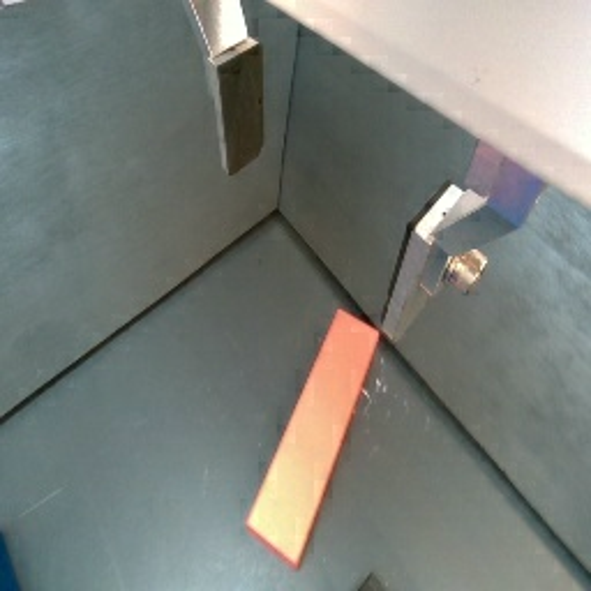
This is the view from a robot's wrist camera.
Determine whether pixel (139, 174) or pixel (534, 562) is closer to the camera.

pixel (534, 562)

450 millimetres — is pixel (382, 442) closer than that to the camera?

yes

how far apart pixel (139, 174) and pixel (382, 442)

274 millimetres

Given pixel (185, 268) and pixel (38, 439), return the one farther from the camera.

pixel (185, 268)

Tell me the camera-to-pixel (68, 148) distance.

300 millimetres

